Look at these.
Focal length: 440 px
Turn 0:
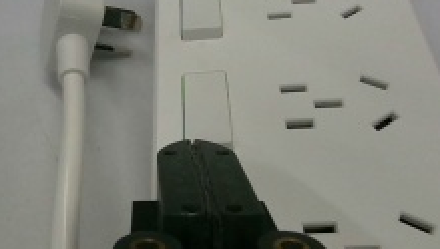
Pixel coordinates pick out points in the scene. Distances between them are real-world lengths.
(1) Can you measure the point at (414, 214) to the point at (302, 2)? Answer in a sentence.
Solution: My estimate is 3.2 inches.
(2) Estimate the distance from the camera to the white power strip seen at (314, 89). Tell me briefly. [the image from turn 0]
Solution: Roughly 5.4 inches from the viewpoint.
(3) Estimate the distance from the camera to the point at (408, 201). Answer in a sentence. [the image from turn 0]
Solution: It's about 4.6 inches away.
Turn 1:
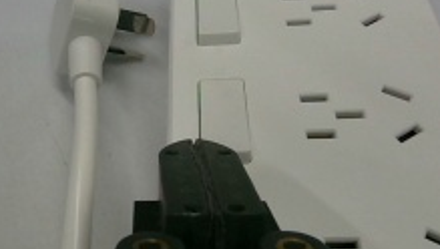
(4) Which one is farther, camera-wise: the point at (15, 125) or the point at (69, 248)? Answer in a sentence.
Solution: That would be the point at (15, 125).
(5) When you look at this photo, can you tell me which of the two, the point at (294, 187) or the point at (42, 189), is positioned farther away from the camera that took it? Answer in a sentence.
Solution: It would be the point at (42, 189).
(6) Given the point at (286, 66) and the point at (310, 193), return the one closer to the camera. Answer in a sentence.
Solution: The point at (310, 193) is closer to the camera.
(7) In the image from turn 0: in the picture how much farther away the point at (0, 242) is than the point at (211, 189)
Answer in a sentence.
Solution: I'd say 1.9 inches.
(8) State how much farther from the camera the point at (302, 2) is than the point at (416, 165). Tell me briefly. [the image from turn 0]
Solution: Around 1.4 inches, I think.
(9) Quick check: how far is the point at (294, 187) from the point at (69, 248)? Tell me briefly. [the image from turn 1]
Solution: roughly 2.4 inches
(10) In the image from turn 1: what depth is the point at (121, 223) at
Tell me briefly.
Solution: Roughly 5.3 inches from the viewpoint.
